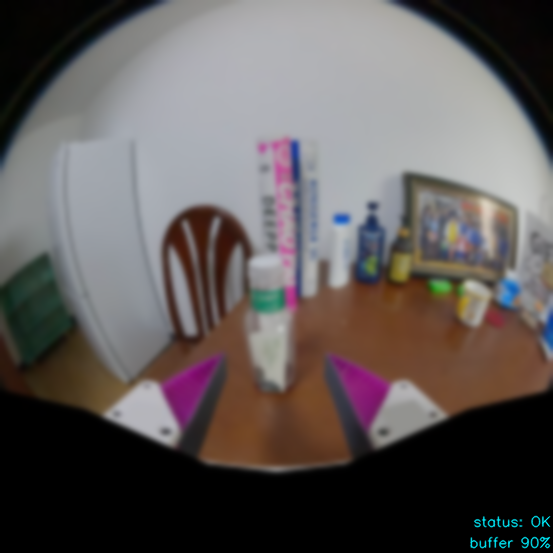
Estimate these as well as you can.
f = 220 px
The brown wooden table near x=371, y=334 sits 40.2 centimeters from the camera.
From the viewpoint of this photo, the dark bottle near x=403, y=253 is 53.8 centimeters away.
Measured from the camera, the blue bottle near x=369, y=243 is 55.2 centimeters away.
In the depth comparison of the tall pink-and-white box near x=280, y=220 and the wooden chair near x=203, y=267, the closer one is the tall pink-and-white box.
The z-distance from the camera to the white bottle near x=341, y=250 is 54.9 centimeters.
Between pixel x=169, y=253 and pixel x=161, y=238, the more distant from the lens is pixel x=161, y=238.
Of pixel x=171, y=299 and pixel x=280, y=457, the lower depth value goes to pixel x=280, y=457.
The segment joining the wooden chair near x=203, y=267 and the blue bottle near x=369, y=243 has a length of 59.7 centimeters.
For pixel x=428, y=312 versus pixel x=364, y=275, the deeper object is pixel x=364, y=275.
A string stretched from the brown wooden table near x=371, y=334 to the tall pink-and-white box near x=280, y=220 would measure 29.2 centimeters.
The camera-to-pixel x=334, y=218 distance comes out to 53.1 centimeters.
